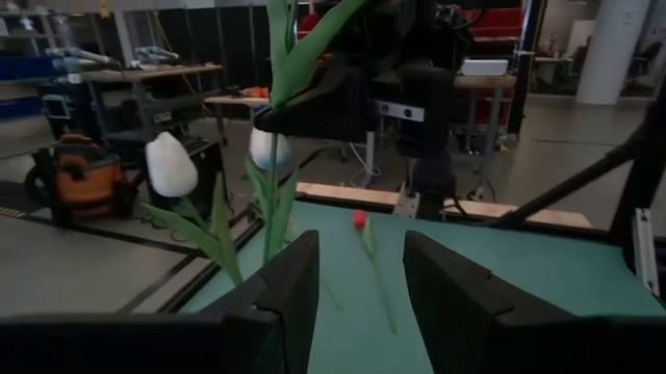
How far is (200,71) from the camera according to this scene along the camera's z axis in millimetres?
3694

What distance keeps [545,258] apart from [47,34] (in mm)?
5087

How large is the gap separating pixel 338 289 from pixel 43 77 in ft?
14.490

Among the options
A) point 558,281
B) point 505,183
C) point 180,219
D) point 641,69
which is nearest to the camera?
point 180,219

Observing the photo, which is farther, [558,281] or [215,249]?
[558,281]

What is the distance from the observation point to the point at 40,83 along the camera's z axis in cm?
346.2

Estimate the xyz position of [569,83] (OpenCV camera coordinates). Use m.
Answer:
(3.430, -1.559, 4.875)

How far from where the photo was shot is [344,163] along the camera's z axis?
3.536 metres

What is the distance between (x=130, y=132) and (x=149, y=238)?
172.6 centimetres

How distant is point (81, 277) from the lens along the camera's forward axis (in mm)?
1939

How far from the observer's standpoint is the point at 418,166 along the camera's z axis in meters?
0.717

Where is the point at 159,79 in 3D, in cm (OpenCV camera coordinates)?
(-188.6, -119.2, 359.8)

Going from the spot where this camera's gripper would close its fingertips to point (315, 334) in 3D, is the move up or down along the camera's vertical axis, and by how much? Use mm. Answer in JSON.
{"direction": "down", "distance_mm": 192}

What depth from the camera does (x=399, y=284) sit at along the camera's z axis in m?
0.587

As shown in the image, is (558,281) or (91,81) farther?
(91,81)

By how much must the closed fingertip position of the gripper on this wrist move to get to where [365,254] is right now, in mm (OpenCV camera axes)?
(51, 108, 563)

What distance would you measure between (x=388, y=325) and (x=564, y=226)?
49.0cm

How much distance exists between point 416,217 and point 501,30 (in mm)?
3722

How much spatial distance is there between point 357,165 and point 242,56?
2.443 m

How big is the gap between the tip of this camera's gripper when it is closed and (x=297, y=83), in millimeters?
163

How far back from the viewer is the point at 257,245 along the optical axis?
0.708 m

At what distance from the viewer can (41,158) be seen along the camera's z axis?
236.1 centimetres

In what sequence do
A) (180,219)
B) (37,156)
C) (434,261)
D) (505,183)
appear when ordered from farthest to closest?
(505,183) > (37,156) > (180,219) > (434,261)

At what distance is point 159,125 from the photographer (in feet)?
11.925

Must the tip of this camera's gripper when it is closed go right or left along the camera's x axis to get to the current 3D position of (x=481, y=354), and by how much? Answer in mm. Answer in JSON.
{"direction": "right", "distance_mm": 17}

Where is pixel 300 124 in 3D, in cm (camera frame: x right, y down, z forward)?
(-2.6, -4.8, 24.7)

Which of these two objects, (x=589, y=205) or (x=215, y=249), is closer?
(x=215, y=249)
